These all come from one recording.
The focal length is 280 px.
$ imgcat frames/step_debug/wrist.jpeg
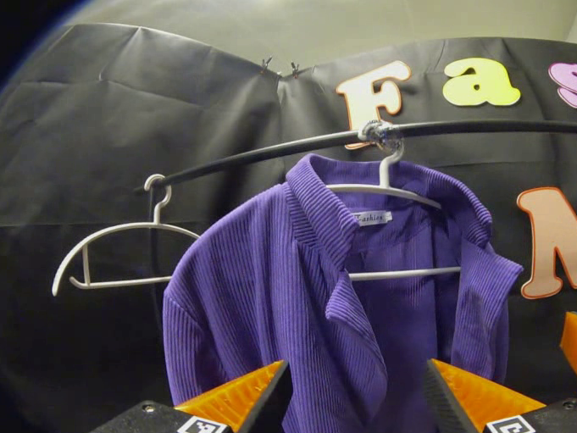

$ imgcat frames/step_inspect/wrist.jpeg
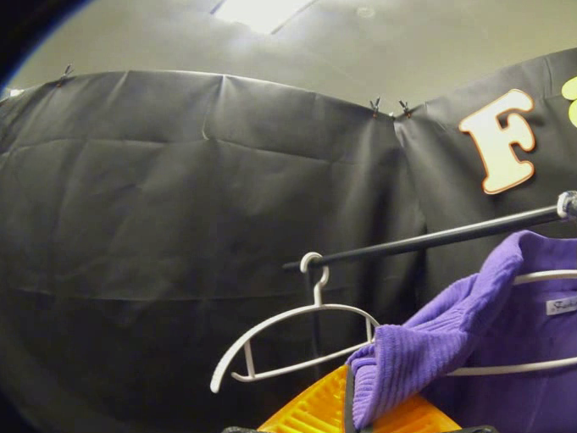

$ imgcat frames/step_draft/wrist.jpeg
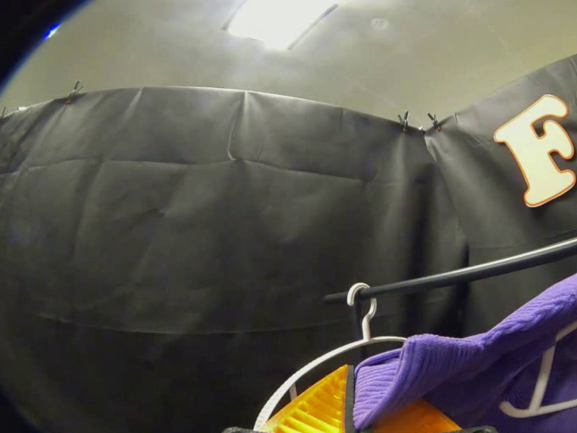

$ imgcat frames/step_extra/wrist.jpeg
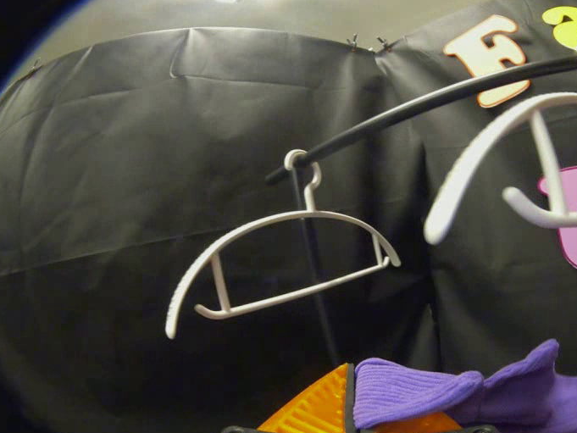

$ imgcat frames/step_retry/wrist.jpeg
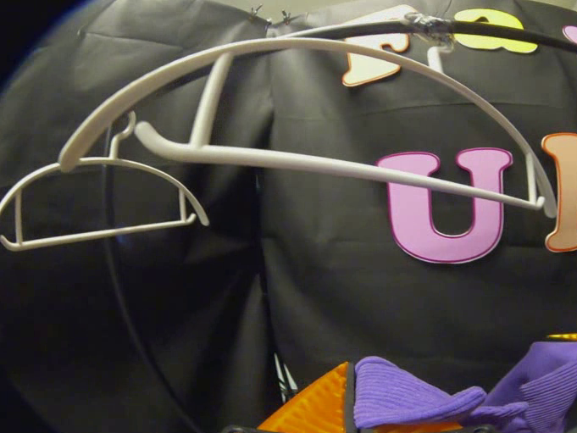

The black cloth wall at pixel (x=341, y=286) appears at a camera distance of 0.65 meters.
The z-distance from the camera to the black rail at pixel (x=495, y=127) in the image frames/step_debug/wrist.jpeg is 0.22 meters.
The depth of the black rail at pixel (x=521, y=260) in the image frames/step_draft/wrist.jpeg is 0.18 meters.
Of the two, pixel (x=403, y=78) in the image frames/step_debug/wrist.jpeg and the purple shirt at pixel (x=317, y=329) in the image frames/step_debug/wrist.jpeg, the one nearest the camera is the purple shirt at pixel (x=317, y=329) in the image frames/step_debug/wrist.jpeg.
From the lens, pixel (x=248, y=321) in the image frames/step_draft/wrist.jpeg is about 0.43 meters away.
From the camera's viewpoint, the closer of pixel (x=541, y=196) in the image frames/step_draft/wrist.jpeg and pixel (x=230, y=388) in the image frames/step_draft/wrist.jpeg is pixel (x=230, y=388) in the image frames/step_draft/wrist.jpeg.
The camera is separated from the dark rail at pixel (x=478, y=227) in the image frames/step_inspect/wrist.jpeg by 0.23 meters.
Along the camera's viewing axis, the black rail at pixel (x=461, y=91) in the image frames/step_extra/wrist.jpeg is 0.18 meters out.
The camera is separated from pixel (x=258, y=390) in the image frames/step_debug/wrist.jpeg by 0.10 meters.
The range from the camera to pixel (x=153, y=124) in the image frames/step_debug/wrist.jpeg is 0.60 meters.
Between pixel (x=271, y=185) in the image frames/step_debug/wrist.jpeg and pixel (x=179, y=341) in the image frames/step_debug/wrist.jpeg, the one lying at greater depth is pixel (x=271, y=185) in the image frames/step_debug/wrist.jpeg.
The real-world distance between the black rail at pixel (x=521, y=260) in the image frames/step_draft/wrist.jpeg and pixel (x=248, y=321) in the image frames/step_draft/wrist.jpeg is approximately 0.41 meters.
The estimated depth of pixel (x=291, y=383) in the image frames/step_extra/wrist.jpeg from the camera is 0.43 meters.
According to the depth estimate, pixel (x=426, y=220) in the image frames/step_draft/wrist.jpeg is 0.70 meters from the camera.
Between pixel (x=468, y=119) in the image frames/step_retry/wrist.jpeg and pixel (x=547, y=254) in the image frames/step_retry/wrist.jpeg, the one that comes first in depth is pixel (x=547, y=254) in the image frames/step_retry/wrist.jpeg.
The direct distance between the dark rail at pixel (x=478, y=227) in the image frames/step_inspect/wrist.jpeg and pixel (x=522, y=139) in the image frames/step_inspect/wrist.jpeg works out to 0.56 meters.
